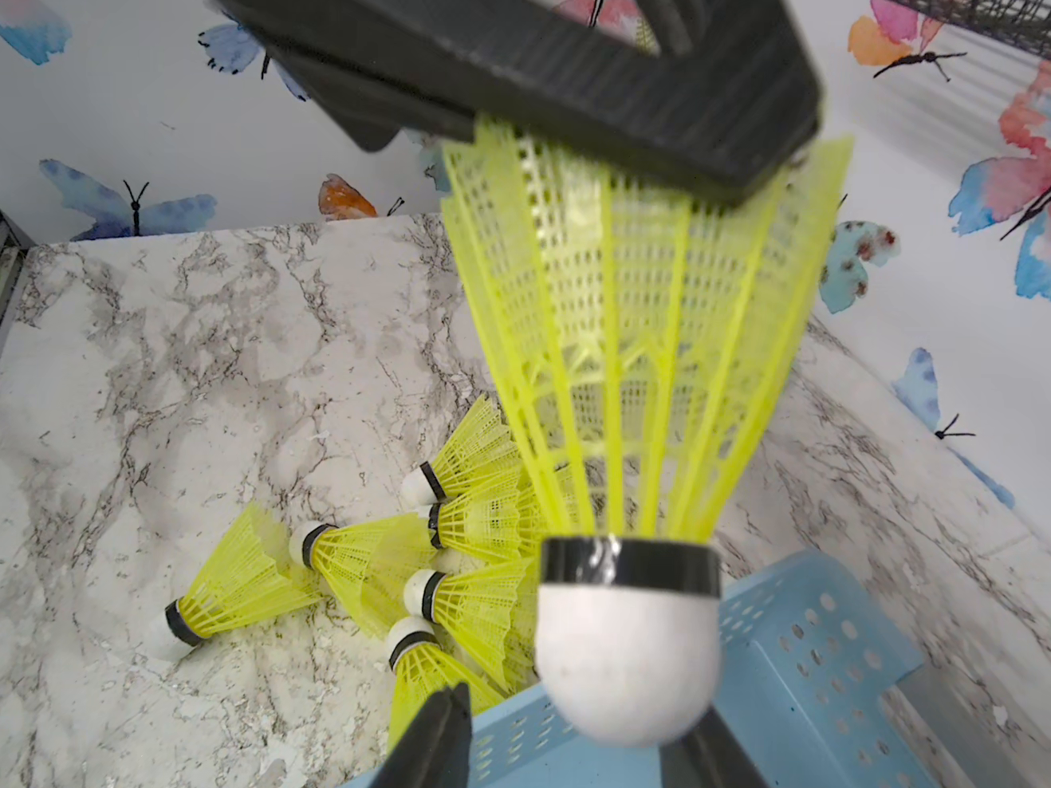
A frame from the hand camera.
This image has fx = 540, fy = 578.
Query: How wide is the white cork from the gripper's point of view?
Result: I'd put it at 24mm.
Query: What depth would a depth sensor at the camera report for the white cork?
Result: Its depth is about 66mm.
